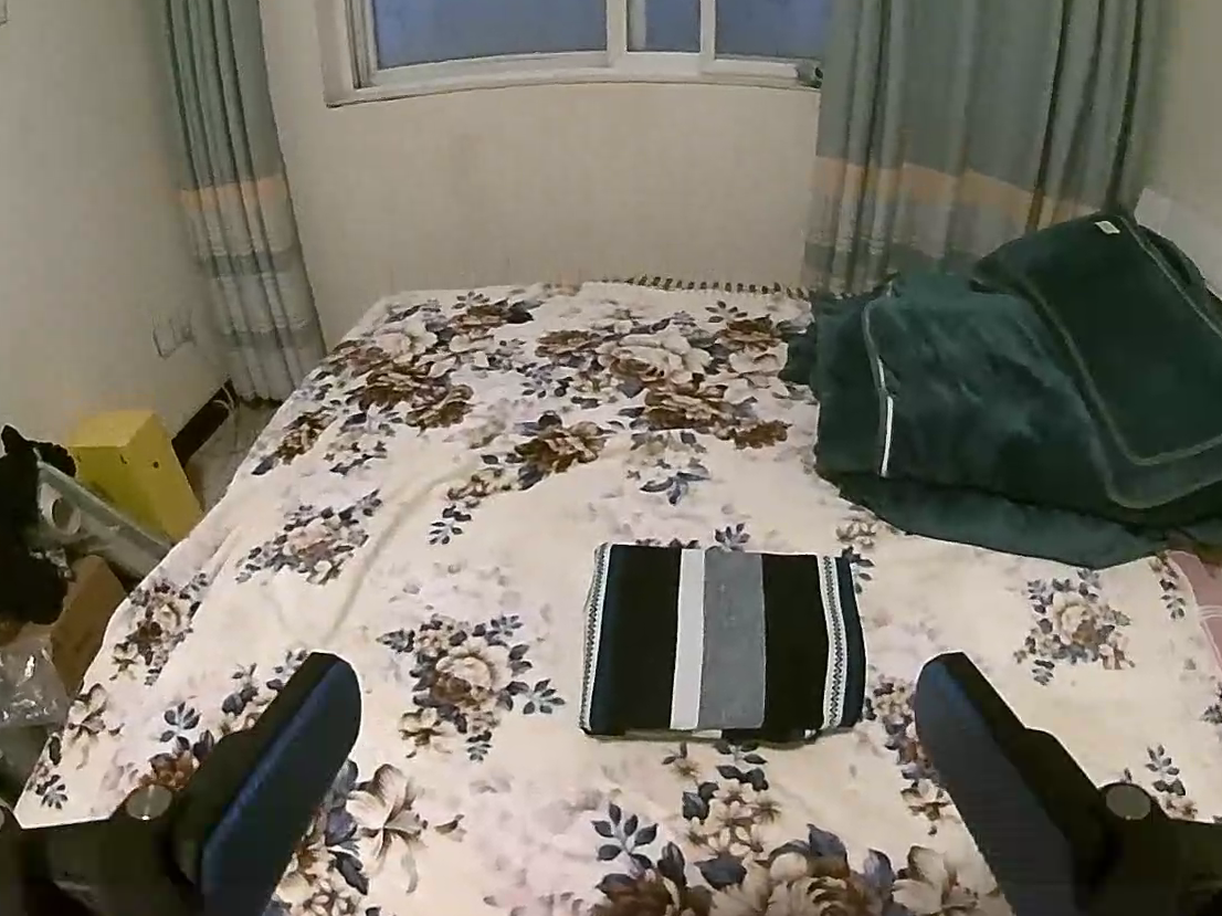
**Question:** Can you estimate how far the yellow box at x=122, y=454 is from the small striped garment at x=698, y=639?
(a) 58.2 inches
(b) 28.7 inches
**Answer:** a

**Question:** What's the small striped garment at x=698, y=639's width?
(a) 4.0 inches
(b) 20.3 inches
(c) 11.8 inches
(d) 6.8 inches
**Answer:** c

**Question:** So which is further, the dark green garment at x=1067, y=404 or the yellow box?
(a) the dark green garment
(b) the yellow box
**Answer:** b

